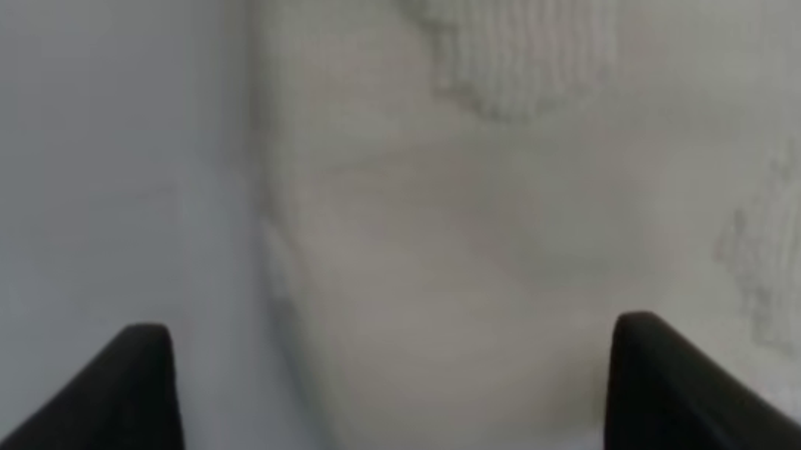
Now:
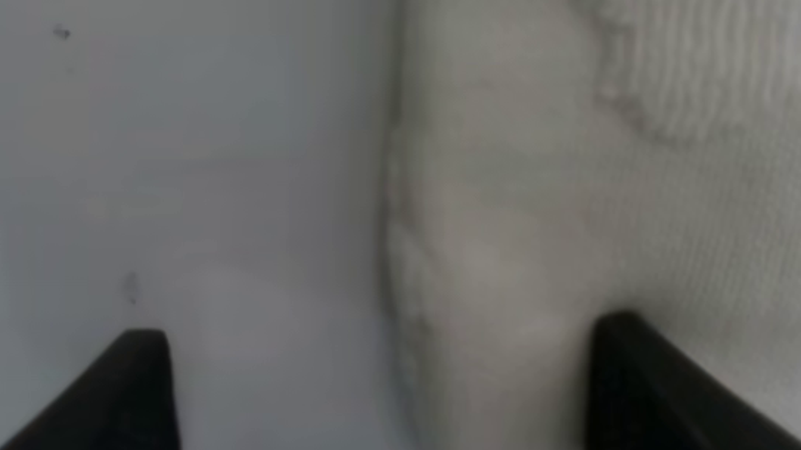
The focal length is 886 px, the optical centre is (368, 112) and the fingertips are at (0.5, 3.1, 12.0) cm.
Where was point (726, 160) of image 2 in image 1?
[556, 126]
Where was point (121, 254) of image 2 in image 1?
[71, 271]
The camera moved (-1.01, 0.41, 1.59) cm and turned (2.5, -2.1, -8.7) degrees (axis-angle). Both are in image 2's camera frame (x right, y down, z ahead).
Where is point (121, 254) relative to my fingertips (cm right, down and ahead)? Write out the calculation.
Match in image 1: (71, 271)
Lens distortion: small
With the camera's turn undone = (71, 271) rotated by (-2.5, 2.1, 8.7) degrees = (81, 265)
Disparity in x = 81 - 121 = -40 px
Pixels from centre = 81 - 368 = -287 px
Depth = (focal length × move right - pixels from centre × move ahead) / disparity = (886 × (-1.01) - (-287) × 1.59) / (-40) = (-894.86 - (-456.33)) / (-40) = -438.53 / (-40) = 11.0 cm
Right of the camera = (x - centre x) × depth / focal length = (121 - 368) × 11.0 / 886 = -3.1 cm
Down from the camera = (y - centre y) × depth / focal length = (254 - 112) × 11.0 / 886 = 1.8 cm
From the fingertips = (right, down, depth) - fingertips = (-3.1, 1.8, 11.0) - (0.5, 3.1, 12.0) = (-3.6, -1.3, -1.0) cm
Between the fingers? maybe
